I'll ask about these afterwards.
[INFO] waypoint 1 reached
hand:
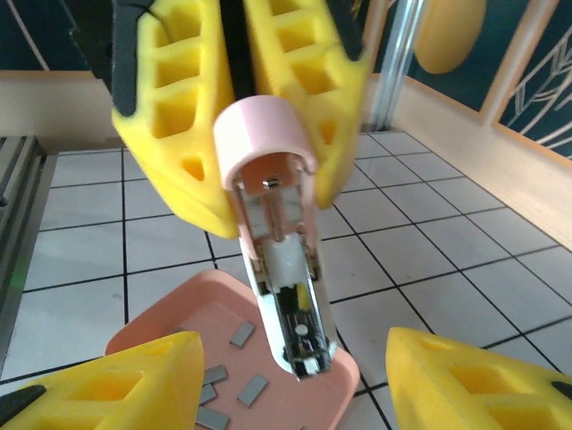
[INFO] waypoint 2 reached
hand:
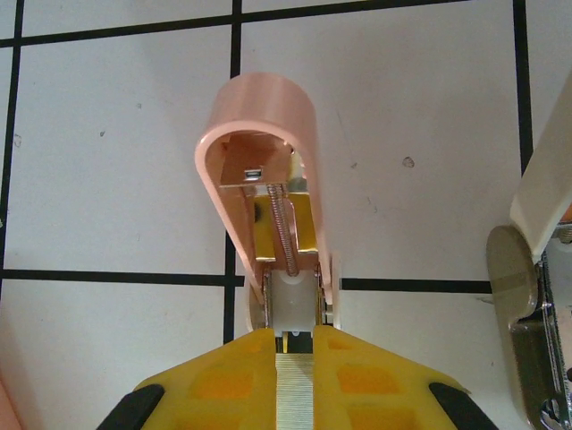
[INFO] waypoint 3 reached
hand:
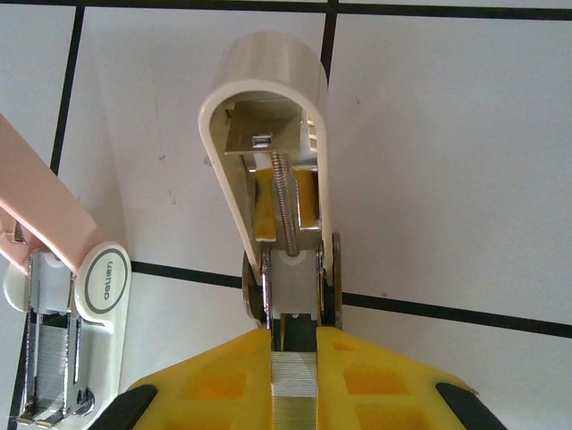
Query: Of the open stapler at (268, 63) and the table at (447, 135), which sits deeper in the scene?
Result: The table.
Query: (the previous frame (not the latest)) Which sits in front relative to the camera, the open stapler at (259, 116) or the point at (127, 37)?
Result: The open stapler at (259, 116).
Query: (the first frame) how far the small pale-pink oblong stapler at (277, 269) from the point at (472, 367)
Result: 6.8 centimetres.
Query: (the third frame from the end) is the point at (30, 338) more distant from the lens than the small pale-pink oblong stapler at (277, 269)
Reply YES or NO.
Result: YES.
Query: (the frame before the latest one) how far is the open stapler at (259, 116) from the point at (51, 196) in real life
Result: 12.7 centimetres.
